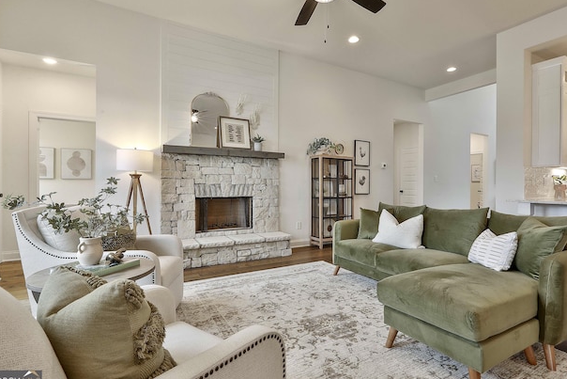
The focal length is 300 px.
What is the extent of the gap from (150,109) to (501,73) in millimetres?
4683

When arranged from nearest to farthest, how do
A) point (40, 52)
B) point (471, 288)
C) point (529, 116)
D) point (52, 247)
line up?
point (471, 288)
point (52, 247)
point (40, 52)
point (529, 116)

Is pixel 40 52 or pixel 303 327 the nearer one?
pixel 303 327

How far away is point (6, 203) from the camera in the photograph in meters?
1.76

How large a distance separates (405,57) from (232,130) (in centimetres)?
310

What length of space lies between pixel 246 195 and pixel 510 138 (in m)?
3.68

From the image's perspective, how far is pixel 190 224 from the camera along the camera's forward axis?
4128 mm

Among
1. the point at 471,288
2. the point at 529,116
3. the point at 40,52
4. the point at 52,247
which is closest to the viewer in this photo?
the point at 471,288

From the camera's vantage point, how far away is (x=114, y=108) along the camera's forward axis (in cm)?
370

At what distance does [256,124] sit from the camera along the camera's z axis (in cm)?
462

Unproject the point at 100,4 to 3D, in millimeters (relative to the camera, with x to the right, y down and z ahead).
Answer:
(-2199, -2226, 3604)

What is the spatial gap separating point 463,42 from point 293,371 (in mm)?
4891

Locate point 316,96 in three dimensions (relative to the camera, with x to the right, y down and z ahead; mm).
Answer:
(574, -1611, 5205)

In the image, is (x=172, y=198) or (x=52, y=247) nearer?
(x=52, y=247)

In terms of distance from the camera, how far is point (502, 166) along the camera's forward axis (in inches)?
159

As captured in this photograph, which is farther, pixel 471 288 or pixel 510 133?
pixel 510 133

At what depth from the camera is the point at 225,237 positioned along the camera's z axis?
13.9 feet

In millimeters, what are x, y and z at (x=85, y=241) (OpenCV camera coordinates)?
(-1203, 314, 1823)

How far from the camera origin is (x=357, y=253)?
122 inches

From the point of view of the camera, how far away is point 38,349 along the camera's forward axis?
591mm

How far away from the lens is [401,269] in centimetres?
261

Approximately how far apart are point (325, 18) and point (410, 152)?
404 centimetres

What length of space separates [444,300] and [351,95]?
183 inches
